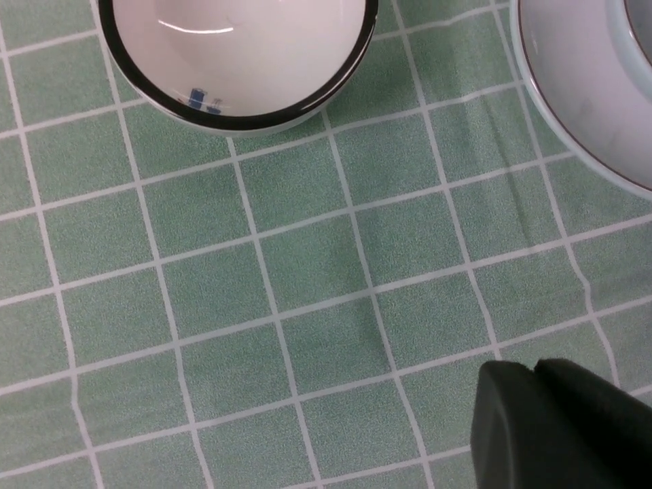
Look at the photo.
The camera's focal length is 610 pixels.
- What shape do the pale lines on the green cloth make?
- They cross to form a grid of roughly square cells.
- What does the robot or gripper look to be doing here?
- It seems to be handling dishes on a table covered with a checked cloth.
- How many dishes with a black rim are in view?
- Just one.
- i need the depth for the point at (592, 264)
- Approximately 0.303 m.
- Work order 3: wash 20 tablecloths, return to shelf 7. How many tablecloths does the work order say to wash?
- 20 tablecloths
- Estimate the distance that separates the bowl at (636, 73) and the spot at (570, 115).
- Straight line: 0.032 m.
